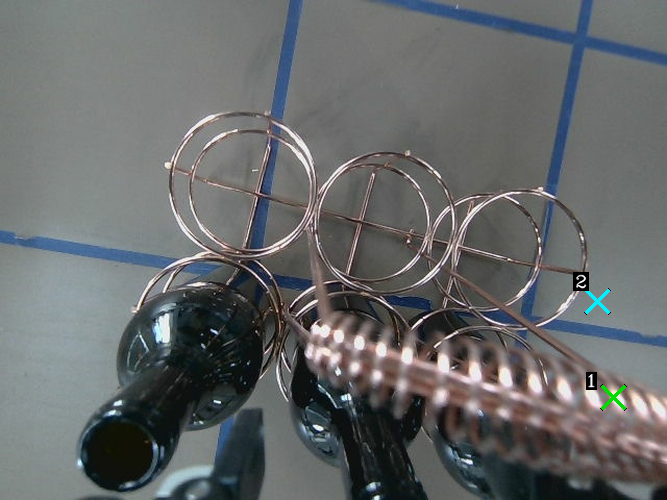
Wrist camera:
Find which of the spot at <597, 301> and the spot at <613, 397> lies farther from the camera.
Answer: the spot at <597, 301>
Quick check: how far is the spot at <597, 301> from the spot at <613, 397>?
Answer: Straight line: 0.332 m.
